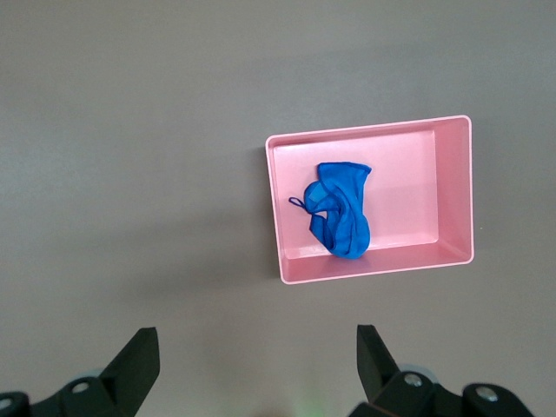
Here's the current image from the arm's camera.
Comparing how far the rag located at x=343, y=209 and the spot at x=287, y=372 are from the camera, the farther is the spot at x=287, y=372.
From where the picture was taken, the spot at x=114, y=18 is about 57.4 centimetres away.
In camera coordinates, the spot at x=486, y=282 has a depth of 66.4 centimetres.
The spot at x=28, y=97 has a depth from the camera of 59.4 centimetres.
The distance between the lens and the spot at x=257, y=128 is 60.9 centimetres.
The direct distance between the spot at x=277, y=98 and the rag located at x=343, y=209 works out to 23.1 centimetres.
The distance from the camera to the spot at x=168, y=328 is 67.0 centimetres.
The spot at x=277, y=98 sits 60.1 centimetres from the camera.
